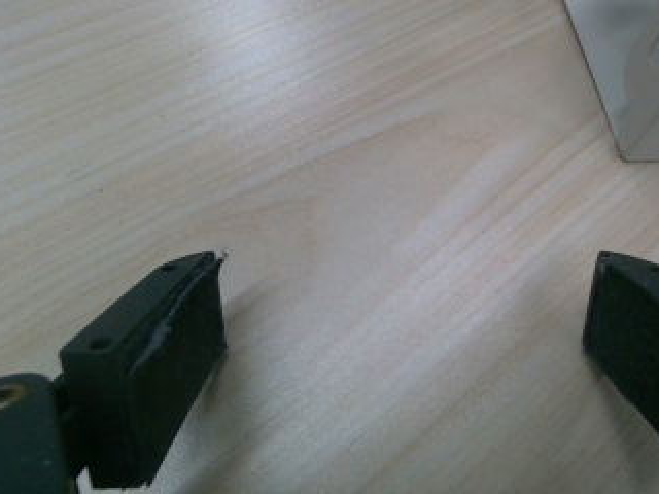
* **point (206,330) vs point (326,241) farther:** point (326,241)
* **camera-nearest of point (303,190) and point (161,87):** point (303,190)
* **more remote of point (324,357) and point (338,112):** point (338,112)
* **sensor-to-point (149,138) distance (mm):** 148
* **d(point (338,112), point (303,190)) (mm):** 33
